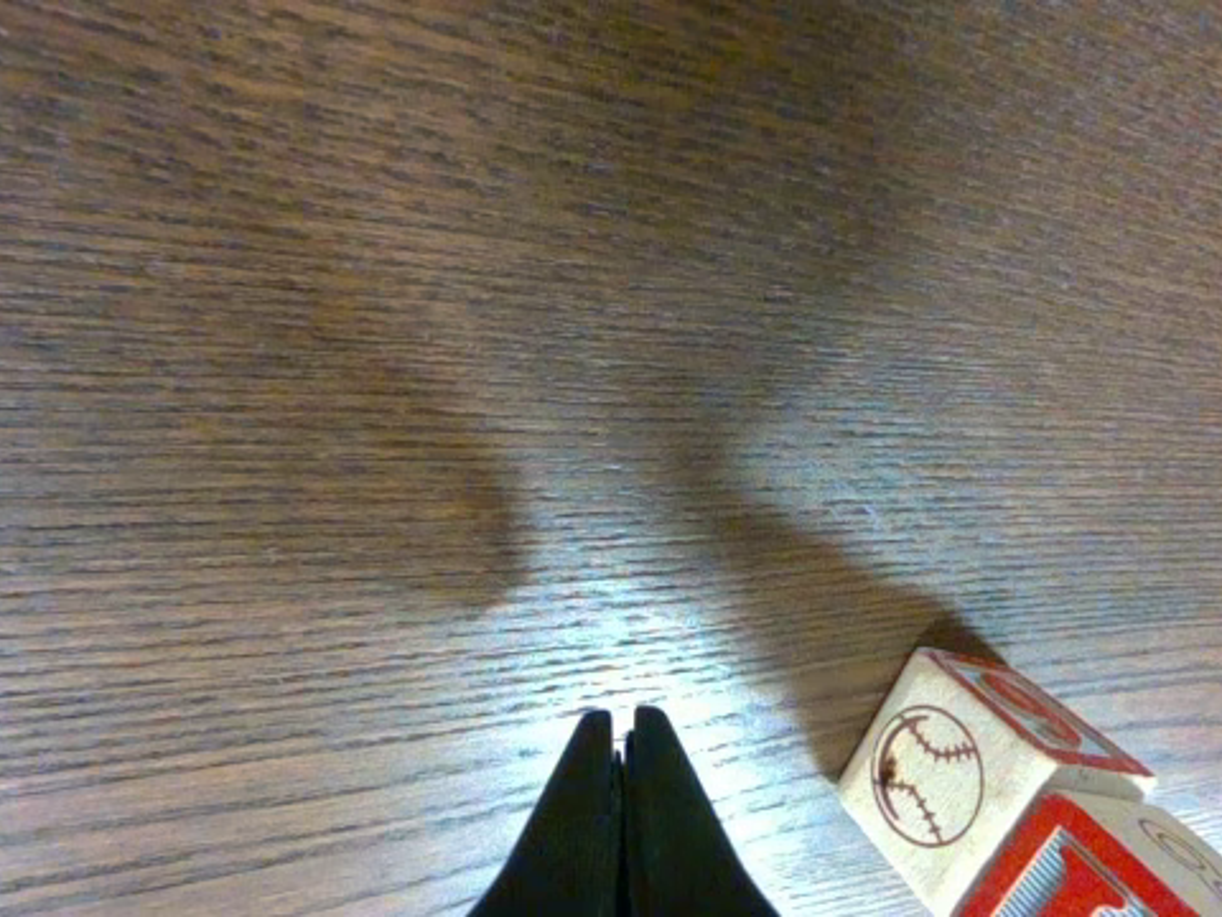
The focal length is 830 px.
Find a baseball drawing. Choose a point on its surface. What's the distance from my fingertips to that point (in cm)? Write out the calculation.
Where the fingertips would meet: pixel (622, 753), depth: about 9.5 cm
Baseball drawing: pixel (925, 752), depth: about 12.9 cm
Ahead = object depth - fingertip depth = 12.9 - 9.5 = 3.4 cm
Right of the fingertips: about 4.7 cm
Down from the fingertips: about 1.2 cm
Straight-line distance = sqrt(ahead^2 + right^2 + down^2) = sqrt(3.4^2 + 4.7^2 + 1.2^2) = 5.9 cm
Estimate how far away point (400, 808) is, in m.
0.112
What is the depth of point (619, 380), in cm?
10.1
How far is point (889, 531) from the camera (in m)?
0.127
